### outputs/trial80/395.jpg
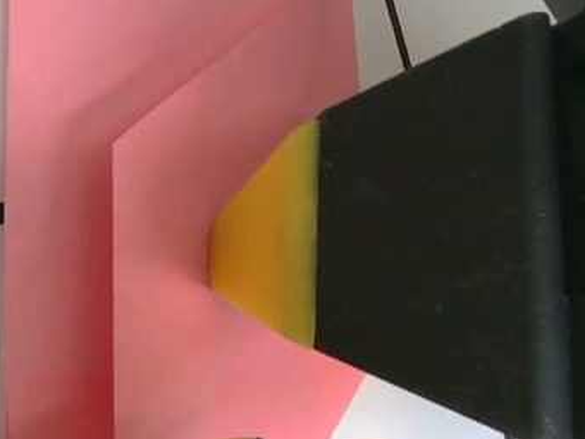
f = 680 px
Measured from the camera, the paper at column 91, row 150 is 137 mm away.
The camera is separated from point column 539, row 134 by 89 mm.
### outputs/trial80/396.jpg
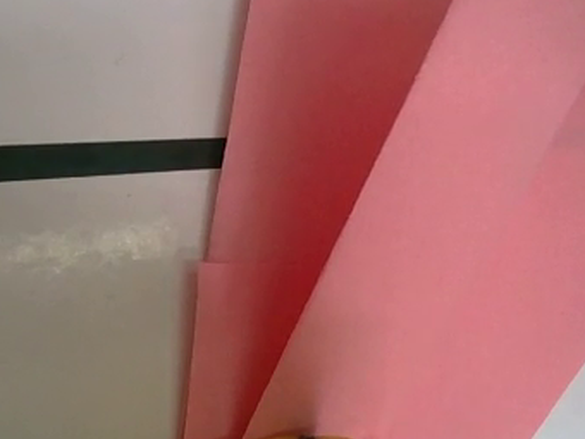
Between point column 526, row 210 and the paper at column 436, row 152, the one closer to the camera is the paper at column 436, row 152.
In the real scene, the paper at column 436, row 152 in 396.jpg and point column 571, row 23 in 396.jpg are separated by 39 mm, point to point.
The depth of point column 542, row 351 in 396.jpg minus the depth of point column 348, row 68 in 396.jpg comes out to 29 mm.
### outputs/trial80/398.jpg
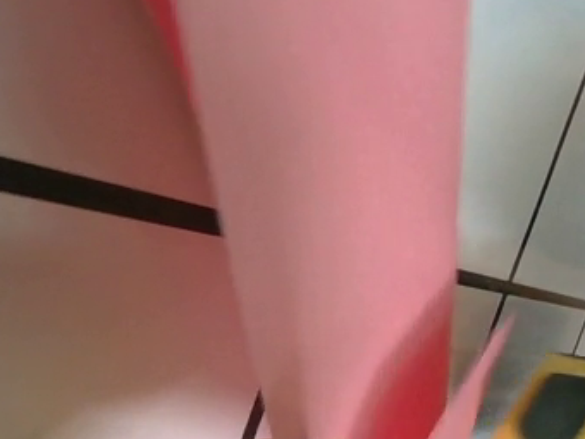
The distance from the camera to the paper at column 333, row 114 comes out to 109 mm.
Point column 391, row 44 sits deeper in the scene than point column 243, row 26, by 28 mm.
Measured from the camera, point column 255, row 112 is 95 mm away.
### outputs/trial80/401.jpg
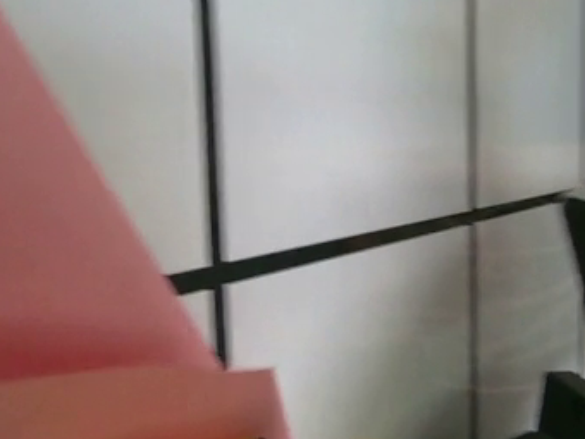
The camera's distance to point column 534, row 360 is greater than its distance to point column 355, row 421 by 83 mm.
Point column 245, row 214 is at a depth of 123 mm.
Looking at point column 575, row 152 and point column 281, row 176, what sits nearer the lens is point column 281, row 176.
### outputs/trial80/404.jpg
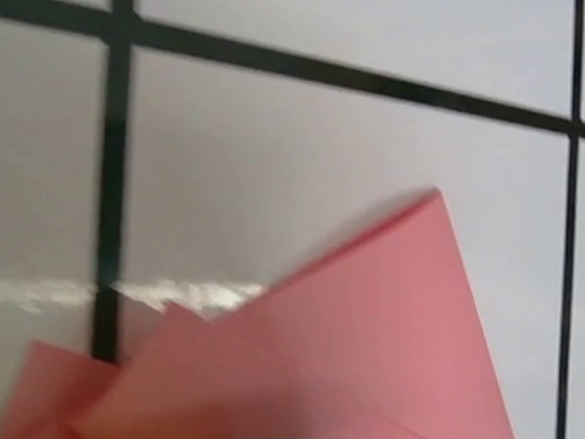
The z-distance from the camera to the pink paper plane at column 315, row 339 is 104 mm.
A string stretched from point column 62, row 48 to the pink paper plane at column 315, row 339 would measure 55 mm.
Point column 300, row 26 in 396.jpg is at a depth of 93 mm.
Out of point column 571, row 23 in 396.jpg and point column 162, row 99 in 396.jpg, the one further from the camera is point column 571, row 23 in 396.jpg.
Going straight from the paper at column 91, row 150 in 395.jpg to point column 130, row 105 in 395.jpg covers 14 mm.
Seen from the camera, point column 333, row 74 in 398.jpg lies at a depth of 106 mm.
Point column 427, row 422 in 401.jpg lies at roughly 179 mm from the camera.
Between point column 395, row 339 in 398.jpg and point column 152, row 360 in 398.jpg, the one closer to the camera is point column 152, row 360 in 398.jpg.
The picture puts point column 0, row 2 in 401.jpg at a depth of 87 mm.
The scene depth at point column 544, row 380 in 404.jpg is 138 mm.
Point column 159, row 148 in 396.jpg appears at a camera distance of 85 mm.
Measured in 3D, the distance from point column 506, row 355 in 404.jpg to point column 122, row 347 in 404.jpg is 78 mm.
